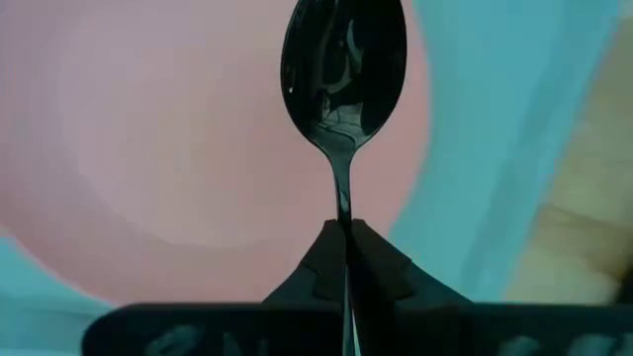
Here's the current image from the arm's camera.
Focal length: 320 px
### Which of the surface at [268, 218] or the dark spoon at [344, 68] is the shorter distance from the camera?
the dark spoon at [344, 68]

### What's the depth to the plate at [178, 148]? Measure in cm.
18.5 cm

### What's the depth of the tray at [495, 118] in this frame? Measure in cm.
21.3 cm

### Which one's nearer, the surface at [524, 79] or the surface at [595, 263]?
the surface at [524, 79]

### How far would I have to move to get from the surface at [514, 152] to the dark spoon at [344, 68] in a straight line? Measure in cm.
18.2 cm

### For this image, determine the depth of the surface at [67, 231]. Measure in cm.
17.1 cm

